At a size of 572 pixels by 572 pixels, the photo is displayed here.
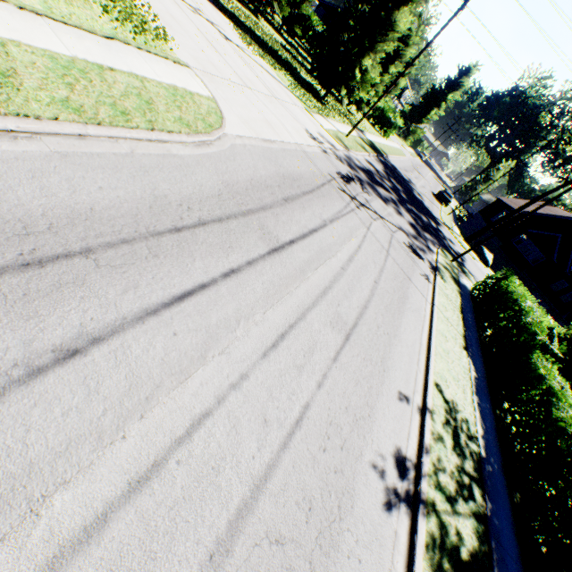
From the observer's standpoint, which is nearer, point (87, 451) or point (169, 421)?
point (87, 451)

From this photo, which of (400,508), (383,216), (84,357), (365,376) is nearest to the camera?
(84,357)

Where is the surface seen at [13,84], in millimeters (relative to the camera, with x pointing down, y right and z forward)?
(-3152, -4256, 4473)

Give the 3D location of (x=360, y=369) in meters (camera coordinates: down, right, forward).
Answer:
(1.87, 1.67, 6.41)

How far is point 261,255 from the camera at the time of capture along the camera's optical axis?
20.9ft

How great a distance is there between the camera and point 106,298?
12.1 feet

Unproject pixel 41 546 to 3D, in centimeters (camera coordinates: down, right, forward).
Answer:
(209, -196, 229)

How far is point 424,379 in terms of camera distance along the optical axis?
320 inches

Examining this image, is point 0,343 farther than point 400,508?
No

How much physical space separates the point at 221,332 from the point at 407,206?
21.1 metres

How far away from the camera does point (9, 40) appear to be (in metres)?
4.92

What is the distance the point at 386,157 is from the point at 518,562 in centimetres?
3180

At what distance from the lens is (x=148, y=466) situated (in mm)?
3012

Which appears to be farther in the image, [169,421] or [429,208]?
[429,208]

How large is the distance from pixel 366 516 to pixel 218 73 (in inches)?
555

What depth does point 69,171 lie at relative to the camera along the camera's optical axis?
4.39 metres

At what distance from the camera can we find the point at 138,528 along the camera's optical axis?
270cm

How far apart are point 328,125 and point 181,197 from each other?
16.7 meters

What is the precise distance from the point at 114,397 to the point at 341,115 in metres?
29.4

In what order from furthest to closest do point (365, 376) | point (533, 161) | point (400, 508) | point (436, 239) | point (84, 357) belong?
point (533, 161)
point (436, 239)
point (365, 376)
point (400, 508)
point (84, 357)

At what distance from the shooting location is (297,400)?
476 centimetres

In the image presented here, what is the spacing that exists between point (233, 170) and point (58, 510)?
727 cm

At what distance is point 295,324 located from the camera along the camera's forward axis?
19.0 ft
